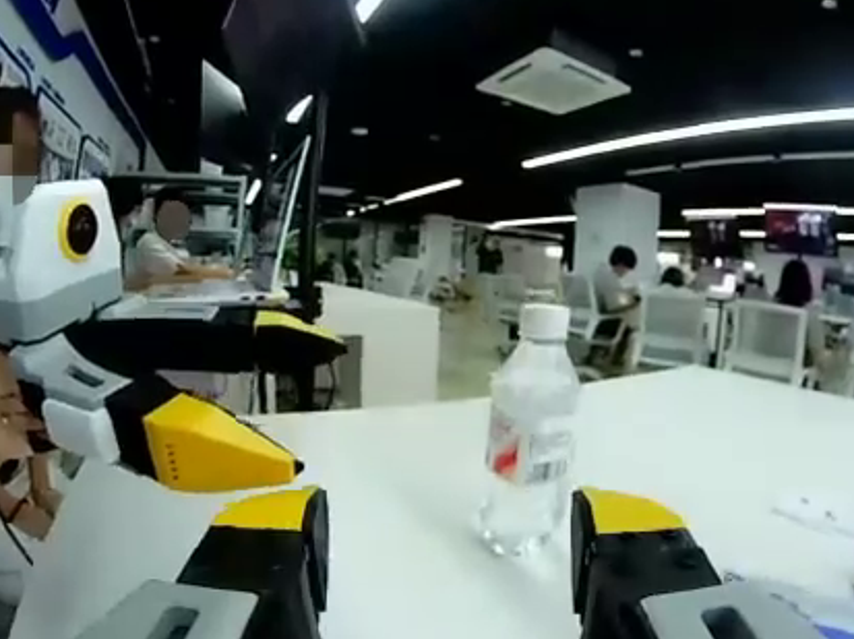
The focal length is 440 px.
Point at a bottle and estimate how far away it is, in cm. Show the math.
Location: (536, 385)
Edges: (491, 425), (574, 434)
Size in the image = sqrt((574 - 491)**2 + (434 - 425)**2) = 83 px
Real size ~ 5.5 cm
Distance from the camera = focal length * real size / size in the image = 440 * 5.5 / 83 = 29.2 cm
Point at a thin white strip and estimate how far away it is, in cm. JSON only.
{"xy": [780, 116], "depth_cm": 256.7}
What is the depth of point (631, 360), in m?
2.94
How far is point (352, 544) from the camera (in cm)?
27.9
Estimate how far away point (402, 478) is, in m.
0.39
